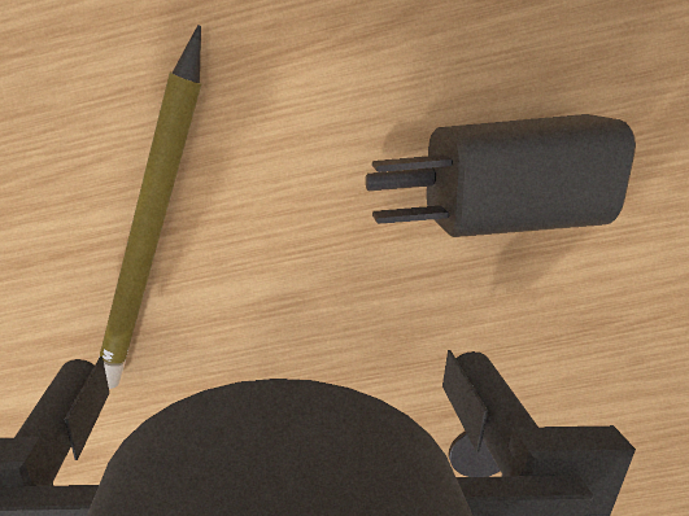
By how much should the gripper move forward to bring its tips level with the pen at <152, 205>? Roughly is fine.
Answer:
0.01 m
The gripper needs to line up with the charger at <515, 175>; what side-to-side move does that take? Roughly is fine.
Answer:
0.05 m right
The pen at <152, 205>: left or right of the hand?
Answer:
left
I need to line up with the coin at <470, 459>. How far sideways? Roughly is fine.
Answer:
0.07 m right
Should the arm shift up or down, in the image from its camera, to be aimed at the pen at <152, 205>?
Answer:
up
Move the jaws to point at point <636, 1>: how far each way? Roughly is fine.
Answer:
0.09 m right and 0.10 m up
